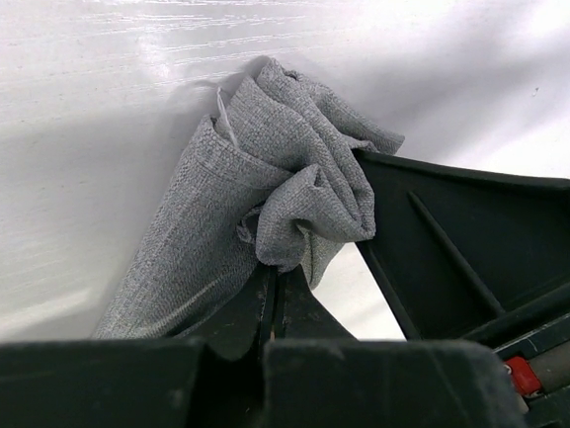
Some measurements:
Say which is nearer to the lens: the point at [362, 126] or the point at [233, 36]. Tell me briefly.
The point at [233, 36] is closest.
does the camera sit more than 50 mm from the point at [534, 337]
yes
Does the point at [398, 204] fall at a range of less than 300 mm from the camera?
yes
